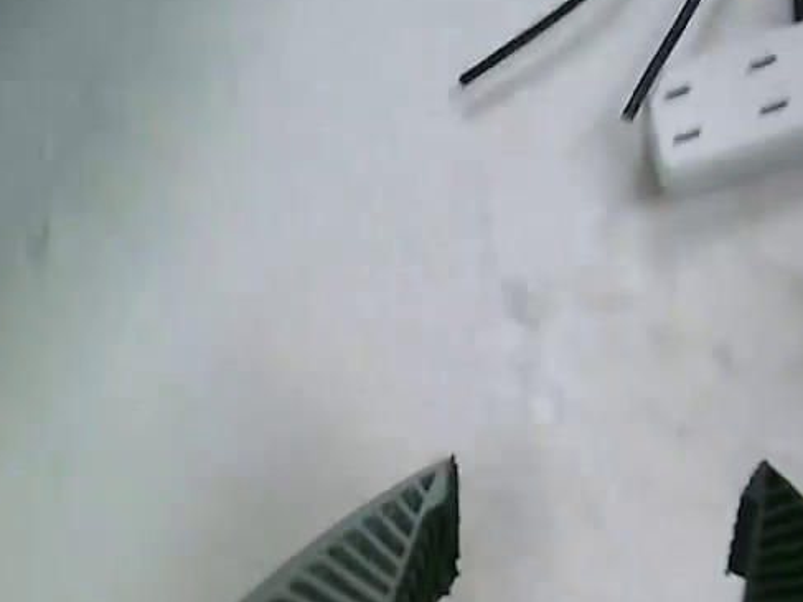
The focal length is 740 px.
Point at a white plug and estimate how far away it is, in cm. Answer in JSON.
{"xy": [759, 104], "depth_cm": 19.2}
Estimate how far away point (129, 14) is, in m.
0.296
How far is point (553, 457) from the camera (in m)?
0.227
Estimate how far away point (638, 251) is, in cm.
21.9
